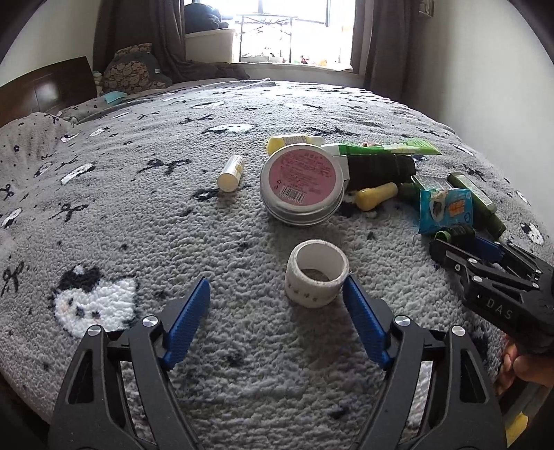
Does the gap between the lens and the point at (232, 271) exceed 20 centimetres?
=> no
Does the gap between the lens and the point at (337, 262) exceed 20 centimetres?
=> no
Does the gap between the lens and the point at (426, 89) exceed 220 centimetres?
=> no
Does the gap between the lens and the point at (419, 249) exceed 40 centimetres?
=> no
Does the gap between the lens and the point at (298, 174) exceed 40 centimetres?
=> no
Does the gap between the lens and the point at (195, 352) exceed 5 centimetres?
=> yes
